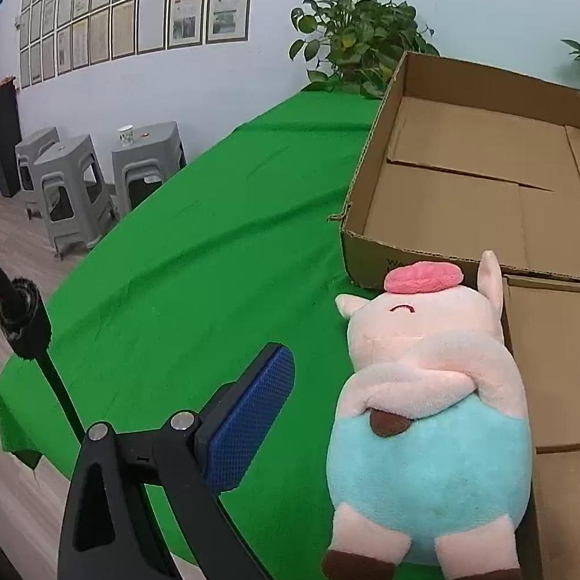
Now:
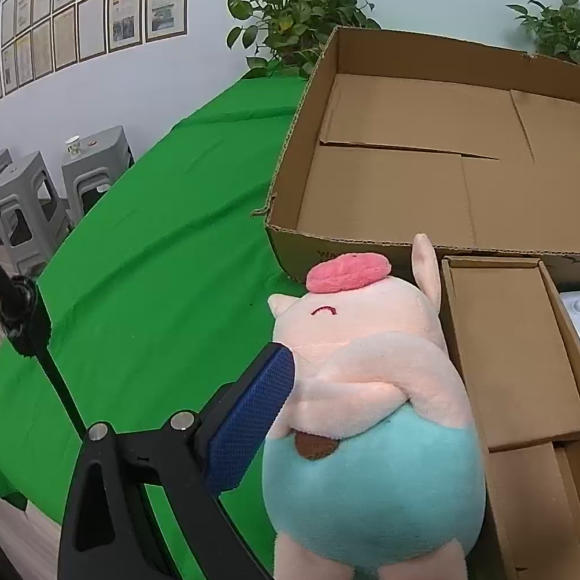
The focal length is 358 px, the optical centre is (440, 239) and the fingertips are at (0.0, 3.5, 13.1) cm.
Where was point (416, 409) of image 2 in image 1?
[483, 398]
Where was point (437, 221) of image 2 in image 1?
[495, 243]
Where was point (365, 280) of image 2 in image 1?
[441, 285]
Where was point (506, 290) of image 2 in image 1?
[556, 310]
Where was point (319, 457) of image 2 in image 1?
[392, 434]
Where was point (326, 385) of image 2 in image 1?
[408, 370]
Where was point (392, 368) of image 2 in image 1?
[467, 359]
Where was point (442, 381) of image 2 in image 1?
[508, 374]
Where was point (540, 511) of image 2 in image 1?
[573, 510]
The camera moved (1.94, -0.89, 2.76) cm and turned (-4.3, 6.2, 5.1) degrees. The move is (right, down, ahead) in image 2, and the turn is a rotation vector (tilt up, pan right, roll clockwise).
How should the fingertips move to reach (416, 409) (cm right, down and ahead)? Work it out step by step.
In image 1: (483, 398)
Lens distortion: large, but it has little effect on this depth
Corrected for the turn = (483, 398) rotated by (4.3, -6.2, -5.1) degrees = (456, 363)
Disparity in y = 363 - 409 = -46 px
Pixels from centre = 363 - 239 = 124 px
Depth = (focal length × move down - pixels from centre × move ahead) / disparity = (358 × (-0.89) - 124 × 2.76) / (-46) = (-318.62 - 342.24) / (-46) = -660.86 / (-46) = 14.4 cm
Right of the camera ≈ -1.1 cm
Down from the camera ≈ 7.5 cm
Offset = (right, down, depth) - fingertips = (-1.1, 7.5, 14.4) - (0.0, 3.5, 13.1) = (-1.1, 4.0, 1.3) cm
Would the fingertips close on that exact spot? no
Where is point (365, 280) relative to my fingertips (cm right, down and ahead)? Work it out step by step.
In image 1: (441, 285)
Lens distortion: small
Corrected for the turn = (441, 285) rotated by (4.3, -6.2, -5.1) degrees = (405, 260)
Disparity in x = 405 - 365 = 40 px
Pixels from centre = 405 - 440 = -35 px
Depth = (focal length × move right - pixels from centre × move ahead) / disparity = (358 × 1.94 - (-35) × 2.76) / 40 = (694.52 - (-96.6)) / 40 = 791.12 / 40 = 19.8 cm
Right of the camera ≈ -4.3 cm
Down from the camera ≈ 2.3 cm
Offset = (right, down, depth) - fingertips = (-4.3, 2.3, 19.8) - (0.0, 3.5, 13.1) = (-4.3, -1.2, 6.7) cm
Would the fingertips close on that exact spot? no
